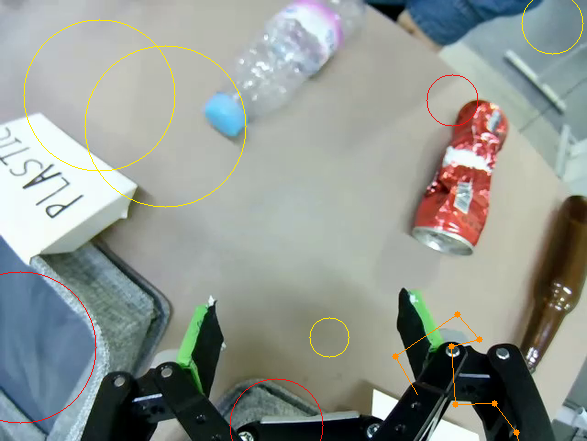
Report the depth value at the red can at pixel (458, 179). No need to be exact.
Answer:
231 millimeters.
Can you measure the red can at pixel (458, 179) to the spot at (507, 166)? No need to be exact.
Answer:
109 millimeters.
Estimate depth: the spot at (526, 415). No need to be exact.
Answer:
62 millimeters.
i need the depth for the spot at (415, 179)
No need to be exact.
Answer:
270 millimeters.
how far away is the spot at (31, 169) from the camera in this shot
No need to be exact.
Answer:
168 millimeters.
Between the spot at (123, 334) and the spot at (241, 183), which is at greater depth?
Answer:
The spot at (241, 183).
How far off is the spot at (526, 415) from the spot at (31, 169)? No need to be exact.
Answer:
269 millimeters.
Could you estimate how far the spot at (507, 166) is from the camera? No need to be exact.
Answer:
286 millimeters.
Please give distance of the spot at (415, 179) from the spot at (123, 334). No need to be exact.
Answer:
246 millimeters.
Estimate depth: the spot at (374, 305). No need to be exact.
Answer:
255 millimeters.
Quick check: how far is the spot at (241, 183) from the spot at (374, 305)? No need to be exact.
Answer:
141 millimeters.
